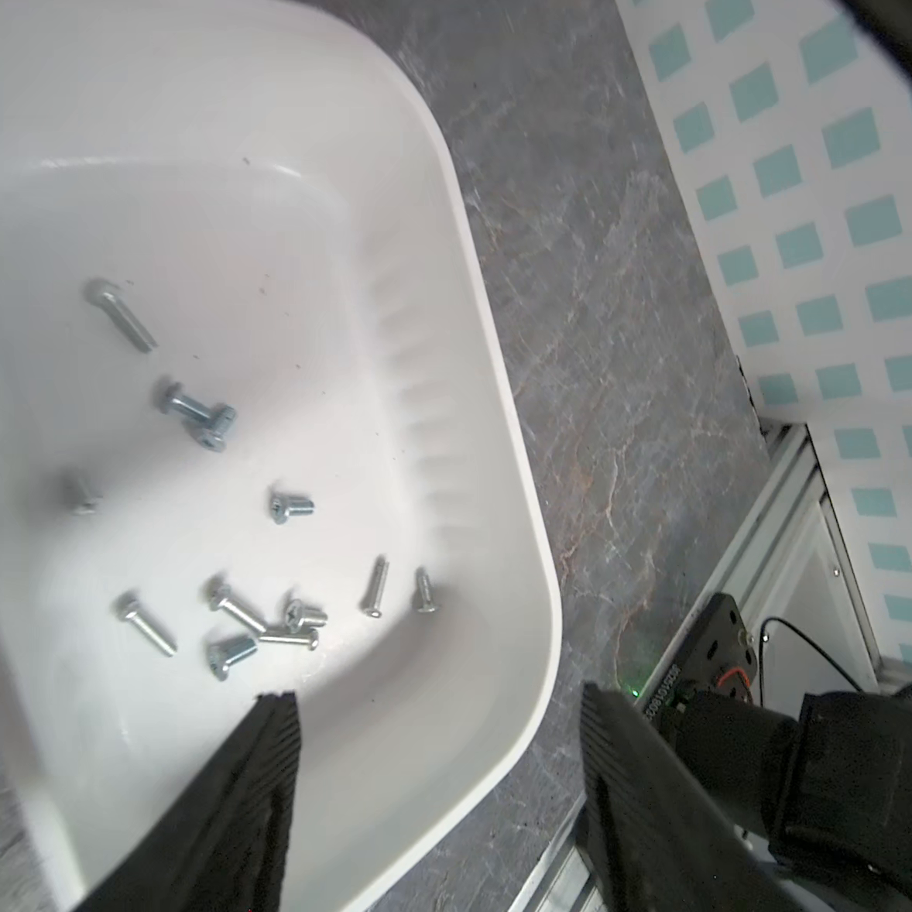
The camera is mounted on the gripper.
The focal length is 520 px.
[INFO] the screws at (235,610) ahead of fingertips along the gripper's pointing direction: 3 inches
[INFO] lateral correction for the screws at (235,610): Left
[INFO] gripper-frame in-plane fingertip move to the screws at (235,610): 3 inches left, then 2 inches down
